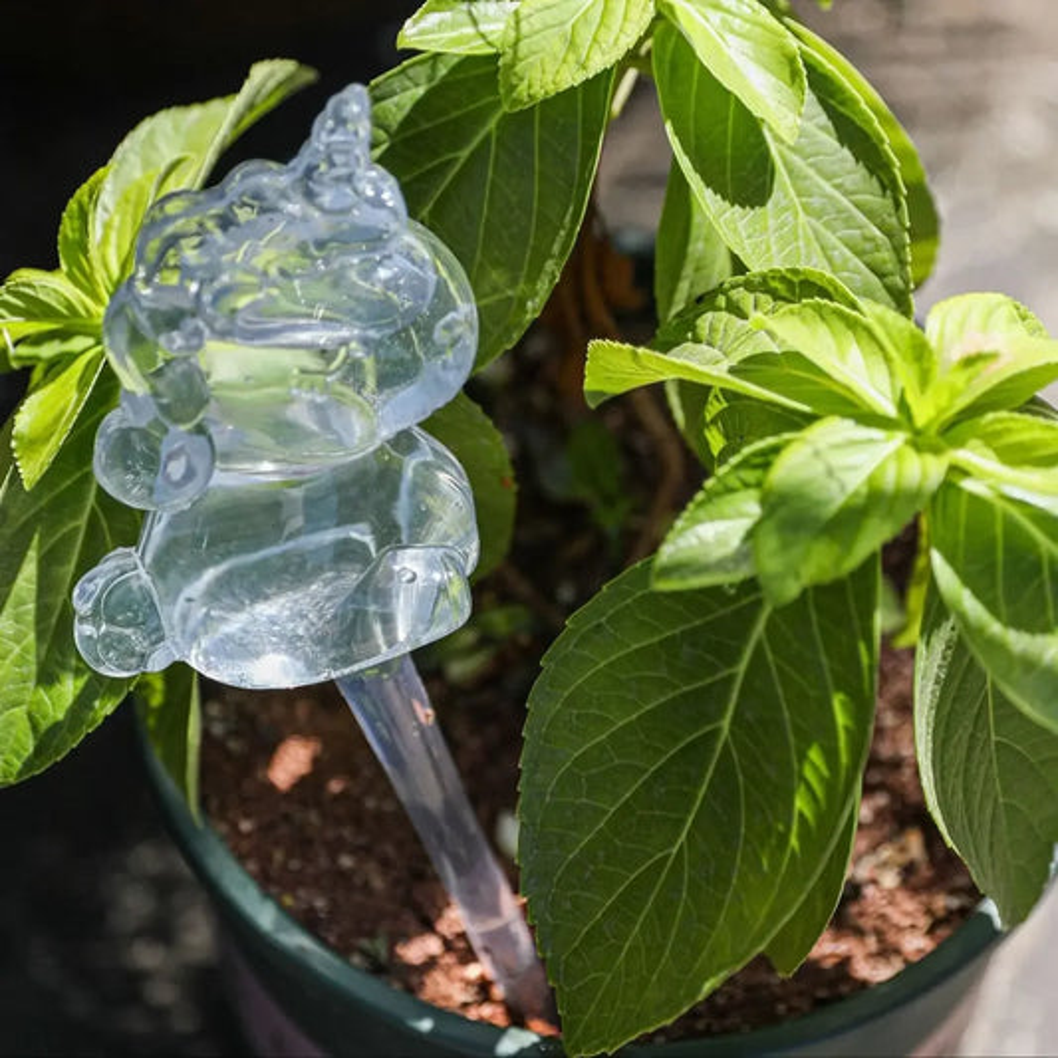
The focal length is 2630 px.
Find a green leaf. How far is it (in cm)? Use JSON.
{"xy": [687, 787], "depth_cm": 54.3}
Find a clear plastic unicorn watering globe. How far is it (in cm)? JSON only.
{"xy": [304, 475], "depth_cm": 49.9}
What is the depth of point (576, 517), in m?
0.79
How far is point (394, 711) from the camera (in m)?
0.58
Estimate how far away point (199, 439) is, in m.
0.48
